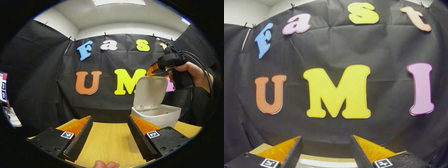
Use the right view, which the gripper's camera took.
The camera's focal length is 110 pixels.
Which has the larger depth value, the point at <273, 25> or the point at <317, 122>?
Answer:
the point at <273, 25>
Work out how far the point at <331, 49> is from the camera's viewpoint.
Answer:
21.8 inches
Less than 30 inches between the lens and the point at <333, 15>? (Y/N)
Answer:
Y
